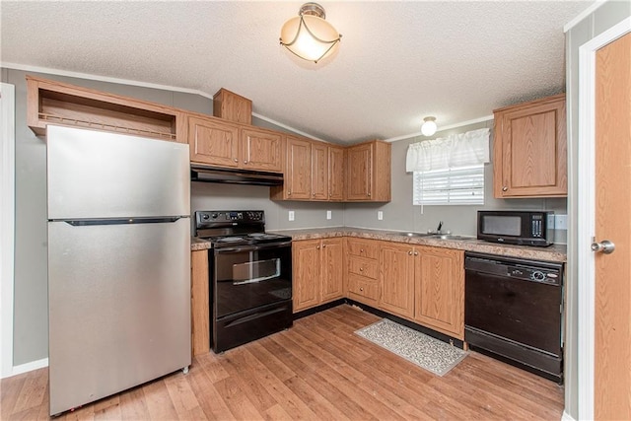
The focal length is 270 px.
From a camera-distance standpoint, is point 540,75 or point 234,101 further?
point 234,101

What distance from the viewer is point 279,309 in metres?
2.72

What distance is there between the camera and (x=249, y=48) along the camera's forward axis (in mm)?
2010

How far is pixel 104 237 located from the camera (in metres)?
1.71

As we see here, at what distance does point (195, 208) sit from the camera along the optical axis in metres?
2.78

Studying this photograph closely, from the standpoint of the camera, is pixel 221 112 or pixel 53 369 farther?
pixel 221 112

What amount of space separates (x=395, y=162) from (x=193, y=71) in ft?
8.26

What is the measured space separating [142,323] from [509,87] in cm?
332

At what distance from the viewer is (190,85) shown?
8.59ft

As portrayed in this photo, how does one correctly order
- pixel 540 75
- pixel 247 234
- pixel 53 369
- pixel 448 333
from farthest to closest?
pixel 247 234 > pixel 448 333 > pixel 540 75 > pixel 53 369

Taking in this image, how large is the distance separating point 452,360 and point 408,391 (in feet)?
2.04

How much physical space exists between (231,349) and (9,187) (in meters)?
2.12

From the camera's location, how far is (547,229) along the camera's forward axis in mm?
2268

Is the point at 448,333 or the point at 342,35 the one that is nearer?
the point at 342,35

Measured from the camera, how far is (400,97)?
2477 millimetres

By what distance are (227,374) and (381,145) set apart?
2.99 meters

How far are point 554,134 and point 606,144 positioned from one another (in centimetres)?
82

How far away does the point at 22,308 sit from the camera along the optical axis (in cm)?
205

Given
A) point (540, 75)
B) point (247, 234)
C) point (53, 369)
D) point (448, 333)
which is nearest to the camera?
point (53, 369)

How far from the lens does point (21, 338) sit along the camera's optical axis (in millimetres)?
2045

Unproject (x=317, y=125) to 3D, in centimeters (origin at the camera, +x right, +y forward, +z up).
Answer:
(3, 336, 107)

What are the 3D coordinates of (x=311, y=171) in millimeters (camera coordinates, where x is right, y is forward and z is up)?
(-56, 3367, 499)

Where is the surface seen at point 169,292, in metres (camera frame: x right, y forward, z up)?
(-1.08, 1.96, -0.60)
